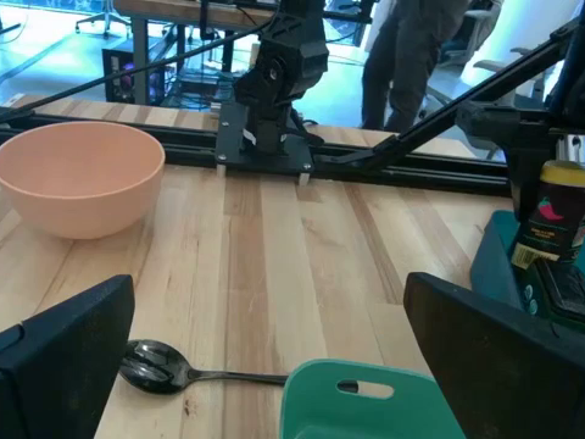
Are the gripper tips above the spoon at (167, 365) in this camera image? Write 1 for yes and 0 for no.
1
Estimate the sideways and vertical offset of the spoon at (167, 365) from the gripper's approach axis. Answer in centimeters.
left: 5.9, down: 12.4
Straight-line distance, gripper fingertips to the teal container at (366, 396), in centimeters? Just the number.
16.6
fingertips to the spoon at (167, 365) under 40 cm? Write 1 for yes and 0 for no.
1
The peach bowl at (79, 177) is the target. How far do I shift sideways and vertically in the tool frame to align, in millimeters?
left: 182, down: 42
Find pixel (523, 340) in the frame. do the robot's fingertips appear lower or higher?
higher
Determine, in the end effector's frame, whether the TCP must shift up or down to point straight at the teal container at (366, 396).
down
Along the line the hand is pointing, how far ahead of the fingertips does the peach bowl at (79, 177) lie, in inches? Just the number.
12.4
